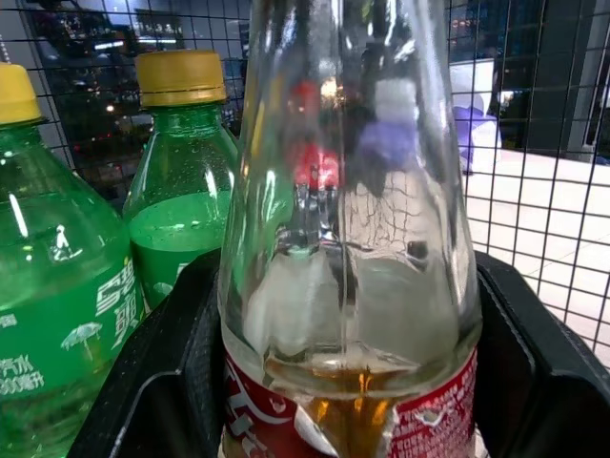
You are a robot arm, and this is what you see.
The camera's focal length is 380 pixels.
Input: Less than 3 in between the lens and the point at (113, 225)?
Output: No
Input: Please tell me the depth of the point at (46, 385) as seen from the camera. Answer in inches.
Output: It's about 4.2 in away.
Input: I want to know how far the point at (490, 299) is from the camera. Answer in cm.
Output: 7.0 cm.
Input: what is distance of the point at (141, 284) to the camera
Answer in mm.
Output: 137 mm.
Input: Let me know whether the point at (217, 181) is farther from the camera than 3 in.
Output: Yes
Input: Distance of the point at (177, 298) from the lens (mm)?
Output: It's 72 mm away.
